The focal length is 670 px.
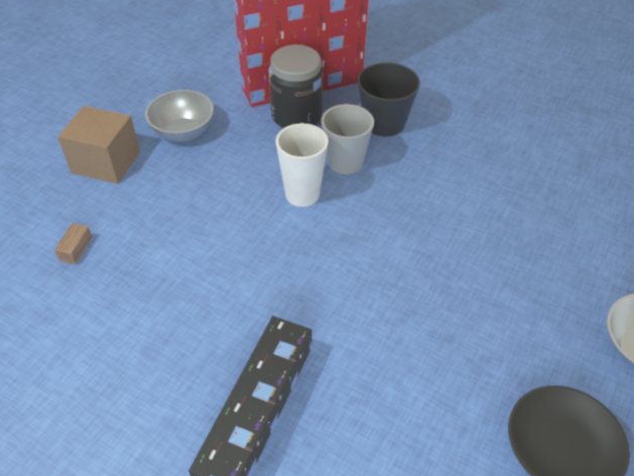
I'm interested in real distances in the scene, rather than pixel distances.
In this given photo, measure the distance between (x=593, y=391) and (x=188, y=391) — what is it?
43.9 centimetres

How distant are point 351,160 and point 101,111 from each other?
1.149 feet

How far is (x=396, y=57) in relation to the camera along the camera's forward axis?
3.715 ft

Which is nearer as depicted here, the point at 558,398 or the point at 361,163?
the point at 558,398

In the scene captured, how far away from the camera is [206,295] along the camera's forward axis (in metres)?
0.811

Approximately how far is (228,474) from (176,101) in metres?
0.588

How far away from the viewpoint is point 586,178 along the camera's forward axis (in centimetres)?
94.8

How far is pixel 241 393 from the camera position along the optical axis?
0.683 meters

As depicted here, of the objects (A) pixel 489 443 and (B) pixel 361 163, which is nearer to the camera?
(A) pixel 489 443

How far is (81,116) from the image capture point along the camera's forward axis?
91.9cm

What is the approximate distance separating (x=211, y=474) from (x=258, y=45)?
599 millimetres

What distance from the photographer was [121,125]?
907 mm

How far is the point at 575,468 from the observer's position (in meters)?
0.673

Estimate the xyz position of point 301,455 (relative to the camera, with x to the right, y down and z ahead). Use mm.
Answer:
(-16, 220, 683)

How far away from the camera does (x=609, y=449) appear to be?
681mm

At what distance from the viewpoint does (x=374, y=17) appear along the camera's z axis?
47.67 inches

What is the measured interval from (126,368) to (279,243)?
244mm

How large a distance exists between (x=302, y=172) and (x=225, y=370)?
0.869 feet

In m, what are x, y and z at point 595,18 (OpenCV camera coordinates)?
(0.502, -0.394, 1.215)

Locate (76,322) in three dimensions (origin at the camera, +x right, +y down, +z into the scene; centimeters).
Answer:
(-28.0, 9.9, 78.4)
